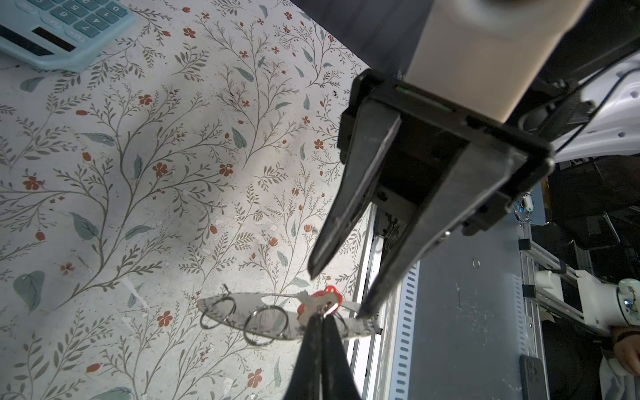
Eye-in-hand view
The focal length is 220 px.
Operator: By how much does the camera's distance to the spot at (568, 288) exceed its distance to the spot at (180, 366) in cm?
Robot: 45.8 cm
